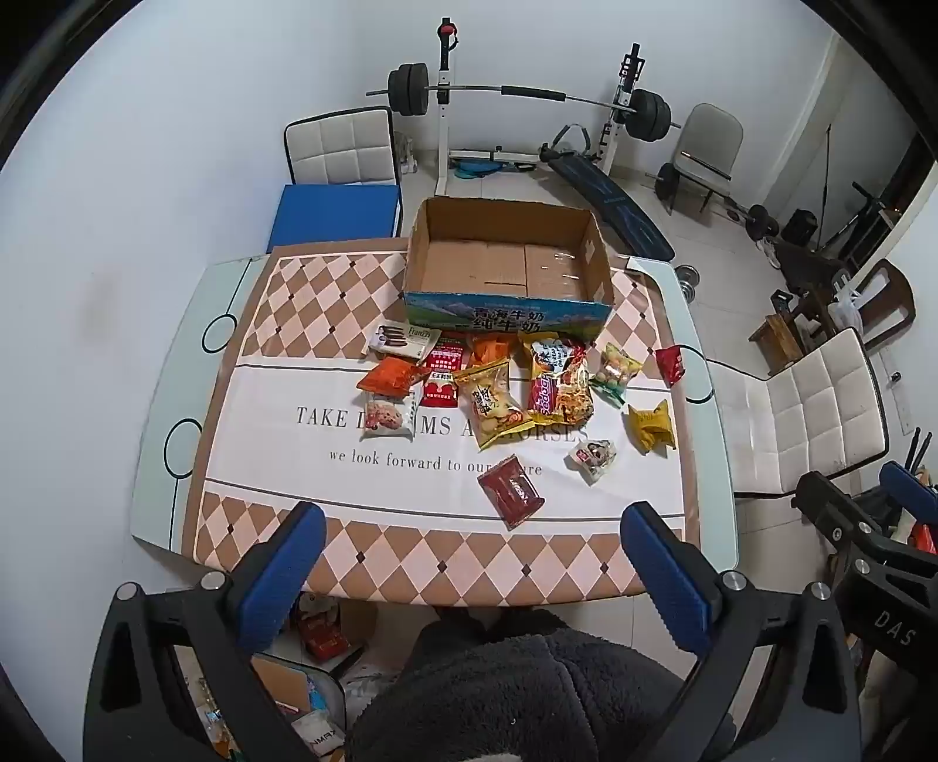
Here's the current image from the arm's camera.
### If a printed copy of the photo were rotated by 180 degrees once, where would the yellow wrapper @ (649, 427) be, left or right?
1. right 2. left
2. left

### To grab the dark red snack packet @ (506, 482) from the side while staying clear of the yellow wrapper @ (649, 427), approach from its right or left side, camera's view?
1. right 2. left
2. left

